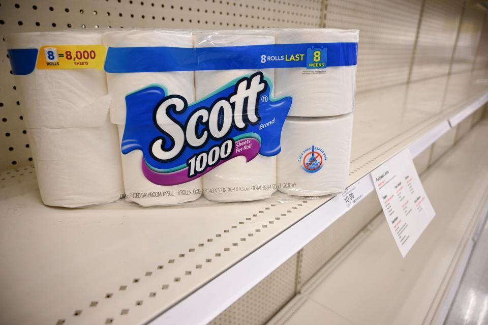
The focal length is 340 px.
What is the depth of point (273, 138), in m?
0.461
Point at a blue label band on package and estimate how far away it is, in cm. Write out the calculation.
Position in the image: (211, 58)
Edges: (10, 63), (356, 55)
Span in pixels = √((356 − 10)² + (63 − 55)²) = 346 px
Real span ≈ 42.7 cm
Depth = focal length × real span / span in pixels = 340 × 42.7 / 346 = 42.0 cm
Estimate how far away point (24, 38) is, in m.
0.400
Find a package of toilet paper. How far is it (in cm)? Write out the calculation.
Position in the image: (207, 110)
Edges: (27, 97), (349, 120)
Span in pixels = √((349 − 27)² + (120 − 97)²) = 323 px
Real span ≈ 41.5 cm
Depth = focal length × real span / span in pixels = 340 × 41.5 / 323 = 43.7 cm
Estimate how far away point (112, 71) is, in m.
0.411
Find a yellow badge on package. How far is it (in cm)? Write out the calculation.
Position in the image: (71, 57)
Edges: (37, 57), (104, 56)
Span in pixels = √((104 − 37)² + (57 − 56)²) = 67 px
Real span ≈ 8.0 cm
Depth = focal length × real span / span in pixels = 340 × 8.0 / 67 = 40.6 cm
